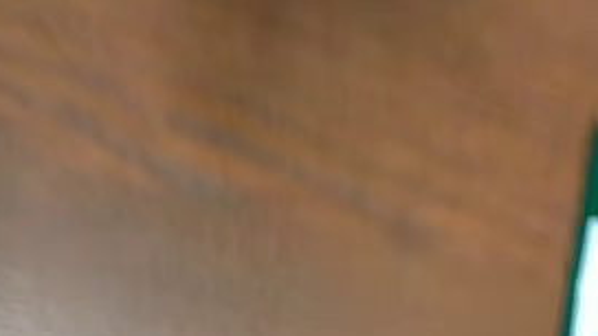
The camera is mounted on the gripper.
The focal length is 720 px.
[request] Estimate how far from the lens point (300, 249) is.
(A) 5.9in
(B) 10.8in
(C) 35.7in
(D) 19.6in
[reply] B
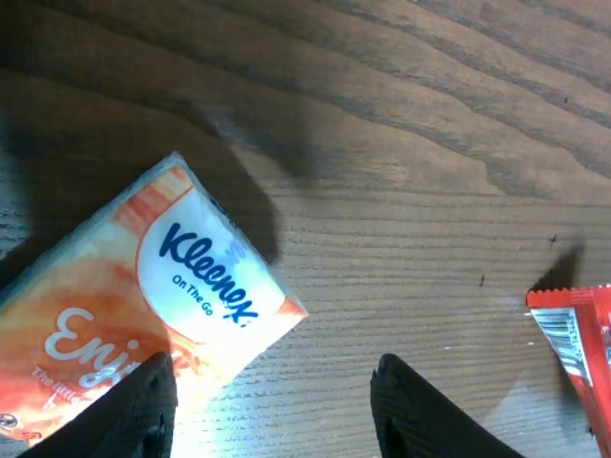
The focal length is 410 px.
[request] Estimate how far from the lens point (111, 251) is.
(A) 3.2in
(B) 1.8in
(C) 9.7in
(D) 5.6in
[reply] A
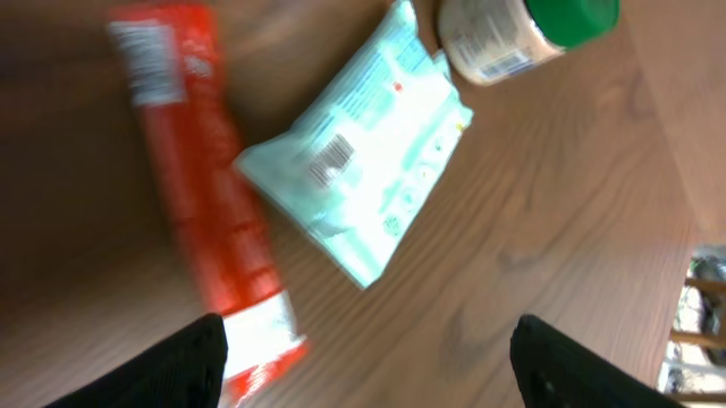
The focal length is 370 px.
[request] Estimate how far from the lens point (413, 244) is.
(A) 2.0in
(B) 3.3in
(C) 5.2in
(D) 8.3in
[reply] D
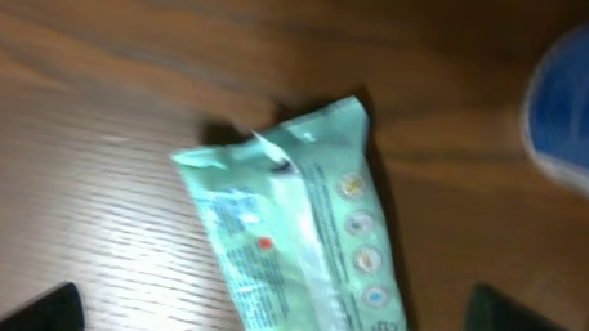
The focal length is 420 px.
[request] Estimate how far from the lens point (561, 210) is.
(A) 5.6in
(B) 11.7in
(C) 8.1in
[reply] C
